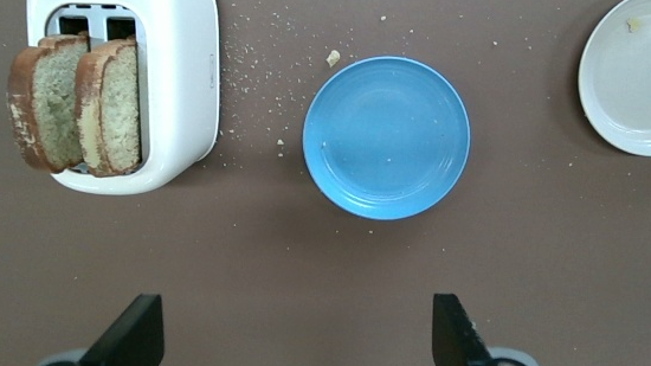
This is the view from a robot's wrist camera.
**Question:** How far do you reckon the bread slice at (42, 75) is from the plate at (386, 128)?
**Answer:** 361mm

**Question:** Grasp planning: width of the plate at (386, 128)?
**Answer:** 196mm

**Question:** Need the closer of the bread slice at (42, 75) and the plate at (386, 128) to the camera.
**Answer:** the bread slice

